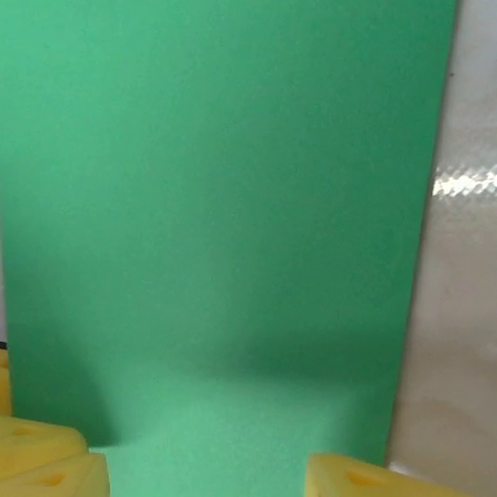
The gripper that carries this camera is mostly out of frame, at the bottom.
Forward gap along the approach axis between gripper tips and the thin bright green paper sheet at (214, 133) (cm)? 3.3 cm
